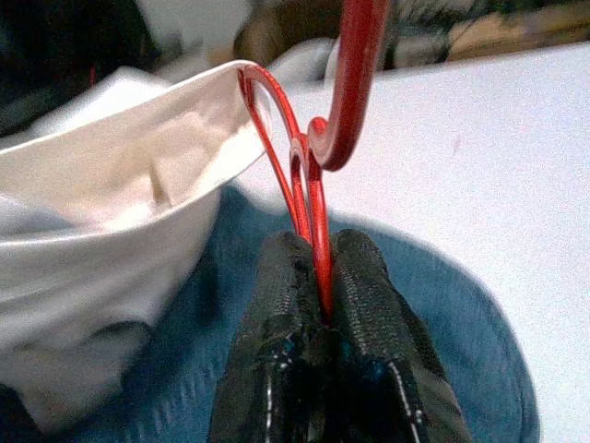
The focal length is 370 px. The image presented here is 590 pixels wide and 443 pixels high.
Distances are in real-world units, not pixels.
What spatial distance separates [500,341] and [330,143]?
0.215 metres

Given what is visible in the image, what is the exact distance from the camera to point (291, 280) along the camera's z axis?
0.228 ft

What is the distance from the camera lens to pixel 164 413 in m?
0.195

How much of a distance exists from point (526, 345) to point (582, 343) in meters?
0.029

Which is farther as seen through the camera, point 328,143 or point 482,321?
point 482,321

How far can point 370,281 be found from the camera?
0.069 metres

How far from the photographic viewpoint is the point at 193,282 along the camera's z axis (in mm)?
244

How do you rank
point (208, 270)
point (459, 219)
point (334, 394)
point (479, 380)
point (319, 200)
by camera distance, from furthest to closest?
point (459, 219) > point (208, 270) > point (479, 380) > point (319, 200) > point (334, 394)

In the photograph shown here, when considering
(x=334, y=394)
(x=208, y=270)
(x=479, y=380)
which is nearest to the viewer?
(x=334, y=394)

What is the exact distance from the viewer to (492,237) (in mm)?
290

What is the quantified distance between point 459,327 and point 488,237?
0.313 ft

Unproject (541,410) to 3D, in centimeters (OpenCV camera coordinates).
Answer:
(12.5, 10.0, 18.8)

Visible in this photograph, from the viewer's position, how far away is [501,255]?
27.5cm

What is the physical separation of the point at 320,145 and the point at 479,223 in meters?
0.281

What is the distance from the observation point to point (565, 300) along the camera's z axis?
9.19 inches

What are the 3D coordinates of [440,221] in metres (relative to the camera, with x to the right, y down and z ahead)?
(0.122, 0.003, 0.318)

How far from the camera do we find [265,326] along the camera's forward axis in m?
0.060

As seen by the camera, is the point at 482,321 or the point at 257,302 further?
the point at 482,321

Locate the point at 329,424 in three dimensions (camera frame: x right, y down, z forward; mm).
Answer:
(5, 35, 62)

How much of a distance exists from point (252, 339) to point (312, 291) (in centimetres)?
1.5

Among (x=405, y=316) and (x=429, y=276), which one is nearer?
(x=405, y=316)

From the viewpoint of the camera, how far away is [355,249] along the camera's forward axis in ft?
0.262

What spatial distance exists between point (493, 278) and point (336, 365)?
0.239 meters
